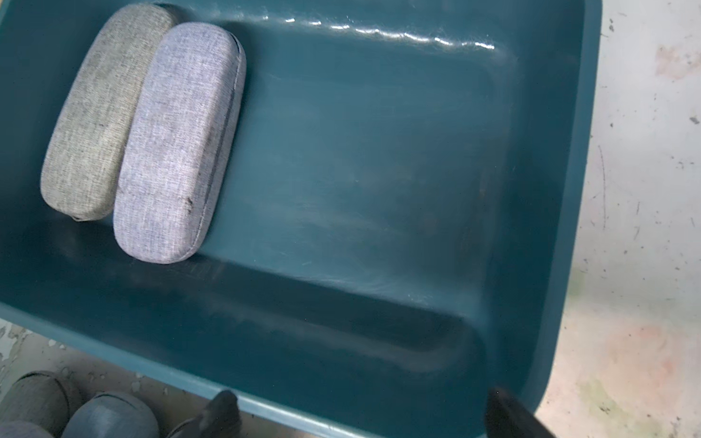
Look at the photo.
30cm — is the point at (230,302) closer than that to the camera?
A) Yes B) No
A
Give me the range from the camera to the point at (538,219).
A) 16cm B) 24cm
A
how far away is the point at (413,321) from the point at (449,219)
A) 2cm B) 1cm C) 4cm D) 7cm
D
